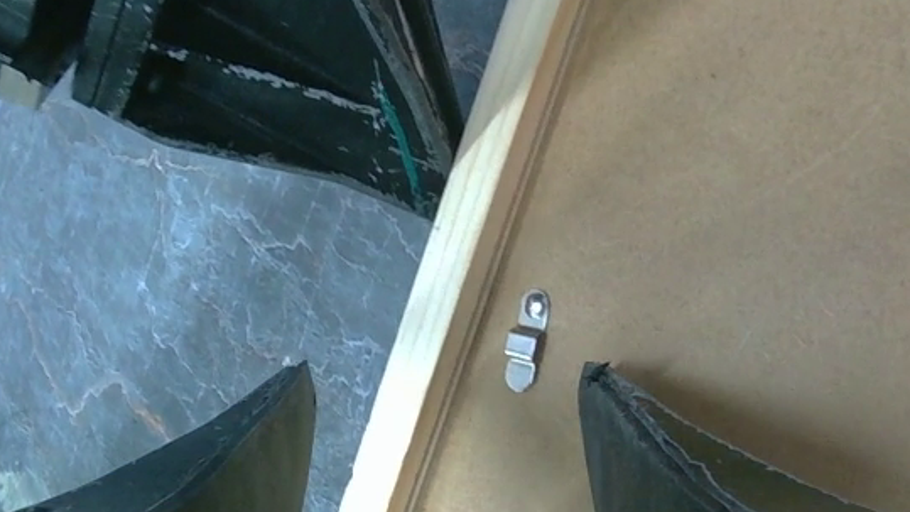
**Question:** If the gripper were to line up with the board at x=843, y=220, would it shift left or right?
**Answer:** right

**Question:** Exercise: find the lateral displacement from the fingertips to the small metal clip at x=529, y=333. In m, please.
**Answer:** right 0.019 metres

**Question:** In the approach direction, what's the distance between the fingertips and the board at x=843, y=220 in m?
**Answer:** about 0.010 metres

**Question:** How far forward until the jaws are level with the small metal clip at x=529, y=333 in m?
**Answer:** about 0.017 metres

